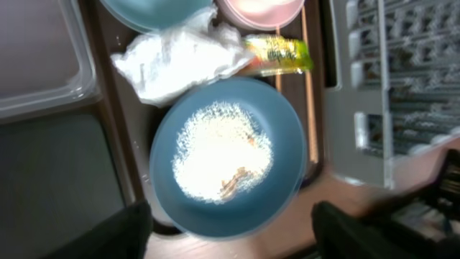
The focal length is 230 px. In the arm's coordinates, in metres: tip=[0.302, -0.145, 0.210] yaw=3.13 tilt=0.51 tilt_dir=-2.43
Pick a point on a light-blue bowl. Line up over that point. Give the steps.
Light-blue bowl: pixel (228, 219)
Going straight down, the gripper lands at: (165, 136)
Offset right in the image ≈ 0.079 m
Offset up in the image ≈ -0.117 m
Image right, in the arm's axes = (cos(yaw), sin(yaw)) = (cos(3.13), sin(3.13)) = (-1.000, 0.012)
Image up, in the arm's axes = (-sin(yaw), cos(yaw)) = (-0.012, -1.000)
Move = offset right × image right + offset up × image up = 0.079 × (-1.000, 0.012) + (-0.117) × (-0.012, -1.000) = (-0.078, 0.118) m
New position = tip + move = (0.302, -0.145) + (-0.078, 0.118) = (0.224, -0.027) m
Distance to move = √((-0.078)² + 0.118²) = 0.141 m
Lined up before the move (within 0.02 m)? 0.141 ≥ 0.02, so no
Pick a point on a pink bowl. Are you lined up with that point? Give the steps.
Pink bowl: pixel (253, 14)
Going straight down, the gripper lands at: (165, 136)
Offset right in the image ≈ 0.099 m
Offset up in the image ≈ 0.147 m
Image right, in the arm's axes = (cos(yaw), sin(yaw)) = (cos(3.13), sin(3.13)) = (-1.000, 0.012)
Image up, in the arm's axes = (-sin(yaw), cos(yaw)) = (-0.012, -1.000)
Move = offset right × image right + offset up × image up = 0.099 × (-1.000, 0.012) + 0.147 × (-0.012, -1.000) = (-0.101, -0.146) m
New position = tip + move = (0.302, -0.145) + (-0.101, -0.146) = (0.201, -0.291) m
Distance to move = √((-0.101)² + (-0.146)²) = 0.178 m
Lined up (within 0.02 m)? 0.178 ≥ 0.02, so no
